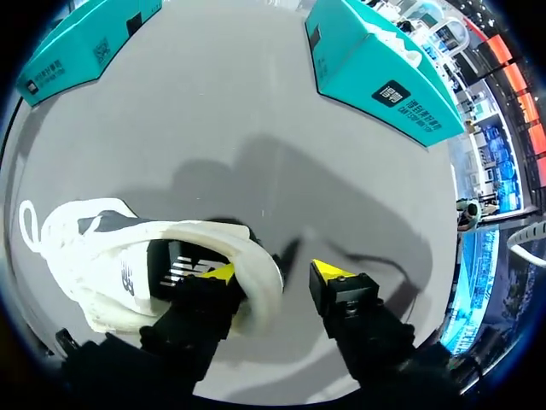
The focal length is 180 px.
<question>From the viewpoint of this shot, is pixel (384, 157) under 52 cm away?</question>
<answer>Yes</answer>
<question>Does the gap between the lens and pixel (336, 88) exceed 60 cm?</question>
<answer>No</answer>
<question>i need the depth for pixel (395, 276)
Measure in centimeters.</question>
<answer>Close to 25.5 cm.</answer>
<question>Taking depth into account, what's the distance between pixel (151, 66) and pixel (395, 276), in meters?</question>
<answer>I'd say 0.552 m.</answer>
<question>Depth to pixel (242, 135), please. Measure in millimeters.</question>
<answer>Roughly 208 mm.</answer>
